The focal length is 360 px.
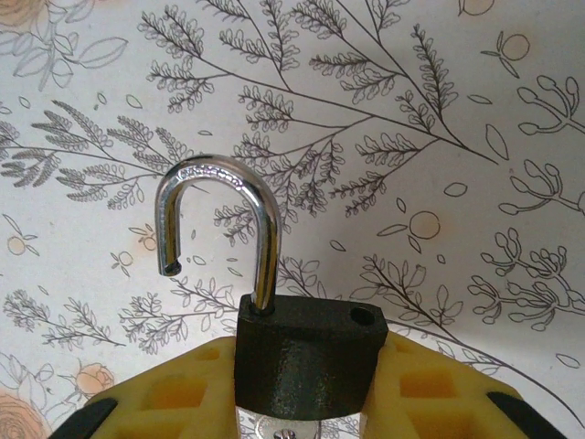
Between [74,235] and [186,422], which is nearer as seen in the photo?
[186,422]

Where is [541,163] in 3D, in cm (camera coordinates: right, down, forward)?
(7.0, -1.6, 10.0)

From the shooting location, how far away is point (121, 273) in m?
0.137

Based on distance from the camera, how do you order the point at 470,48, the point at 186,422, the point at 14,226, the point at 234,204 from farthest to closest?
the point at 14,226 > the point at 234,204 > the point at 470,48 > the point at 186,422

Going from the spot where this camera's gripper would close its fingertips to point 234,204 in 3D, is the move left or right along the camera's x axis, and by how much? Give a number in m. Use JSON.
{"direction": "left", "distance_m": 0.022}

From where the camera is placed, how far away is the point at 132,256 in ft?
0.442

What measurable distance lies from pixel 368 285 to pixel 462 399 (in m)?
0.055

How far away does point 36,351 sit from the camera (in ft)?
0.502

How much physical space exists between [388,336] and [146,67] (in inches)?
4.55

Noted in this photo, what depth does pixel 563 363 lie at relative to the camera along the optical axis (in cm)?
10.7

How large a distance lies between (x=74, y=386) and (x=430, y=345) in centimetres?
14.6

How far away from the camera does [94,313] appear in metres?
0.143

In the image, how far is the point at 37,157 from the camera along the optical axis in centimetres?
13.8

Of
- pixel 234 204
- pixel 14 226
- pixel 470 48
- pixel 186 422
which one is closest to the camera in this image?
pixel 186 422

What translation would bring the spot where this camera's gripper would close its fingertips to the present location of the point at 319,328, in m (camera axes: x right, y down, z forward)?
(0.004, -0.012, -0.016)

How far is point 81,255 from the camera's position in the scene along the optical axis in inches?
5.51

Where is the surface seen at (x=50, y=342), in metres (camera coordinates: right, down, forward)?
(-0.104, 0.052, 0.150)

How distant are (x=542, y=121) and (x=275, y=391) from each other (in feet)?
0.331

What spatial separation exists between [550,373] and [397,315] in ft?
0.159

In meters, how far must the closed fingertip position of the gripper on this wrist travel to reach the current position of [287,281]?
0.033

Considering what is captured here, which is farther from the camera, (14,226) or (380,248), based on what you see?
(14,226)

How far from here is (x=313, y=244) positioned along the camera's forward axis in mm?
119

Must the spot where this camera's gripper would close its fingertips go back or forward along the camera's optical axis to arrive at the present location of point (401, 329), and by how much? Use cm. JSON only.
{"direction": "forward", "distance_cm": 2.3}

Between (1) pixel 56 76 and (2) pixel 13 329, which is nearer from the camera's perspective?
(1) pixel 56 76

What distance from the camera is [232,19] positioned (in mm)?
113

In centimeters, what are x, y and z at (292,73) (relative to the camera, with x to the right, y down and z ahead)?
(-0.1, -4.6, 11.2)

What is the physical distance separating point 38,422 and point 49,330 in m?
0.046
